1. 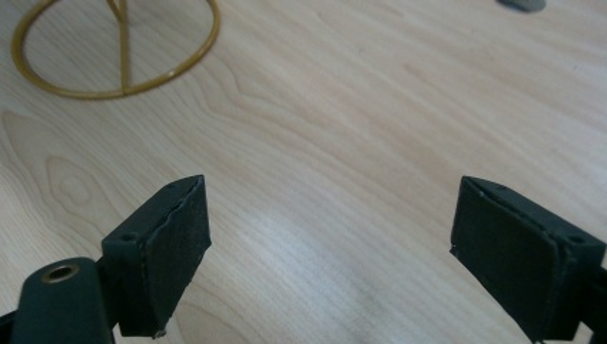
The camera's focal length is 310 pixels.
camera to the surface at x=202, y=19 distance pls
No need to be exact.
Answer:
~264 millimeters
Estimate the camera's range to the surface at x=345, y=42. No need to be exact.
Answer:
~253 millimeters
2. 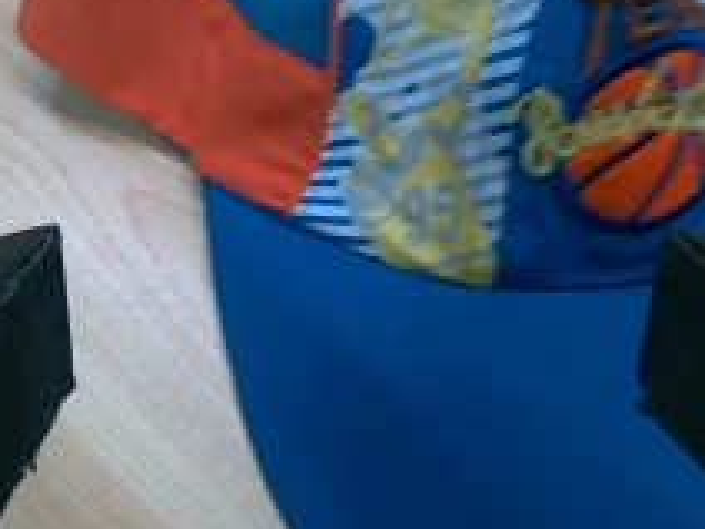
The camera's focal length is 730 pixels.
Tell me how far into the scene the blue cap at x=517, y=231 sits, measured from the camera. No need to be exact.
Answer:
~134 millimeters
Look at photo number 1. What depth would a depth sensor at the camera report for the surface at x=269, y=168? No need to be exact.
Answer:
~193 millimeters
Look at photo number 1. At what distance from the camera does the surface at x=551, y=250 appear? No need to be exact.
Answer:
~64 millimeters
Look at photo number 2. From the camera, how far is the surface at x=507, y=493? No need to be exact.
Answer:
~140 millimeters
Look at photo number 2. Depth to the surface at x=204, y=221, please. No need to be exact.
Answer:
~175 millimeters
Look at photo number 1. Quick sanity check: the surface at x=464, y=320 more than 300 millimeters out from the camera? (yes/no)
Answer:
no
